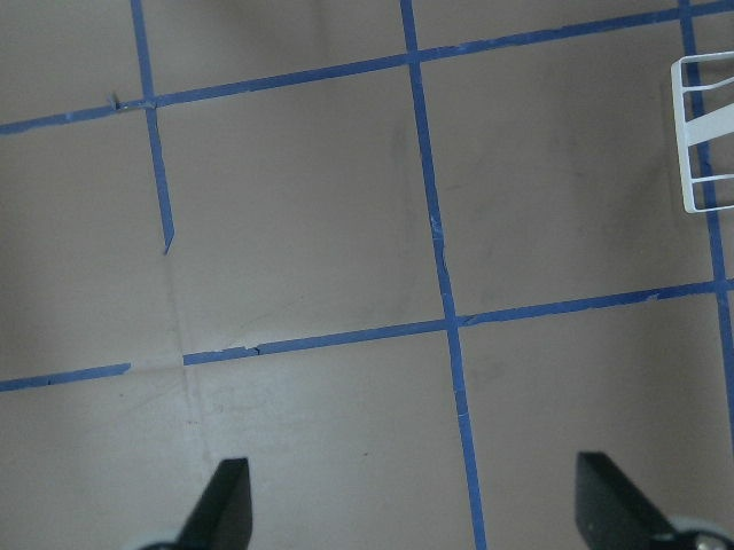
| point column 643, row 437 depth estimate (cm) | 48 |
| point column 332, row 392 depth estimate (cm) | 49 |
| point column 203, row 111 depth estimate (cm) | 49 |
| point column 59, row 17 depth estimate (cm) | 49 |
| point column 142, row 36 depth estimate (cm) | 49 |
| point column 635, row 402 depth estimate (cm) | 48 |
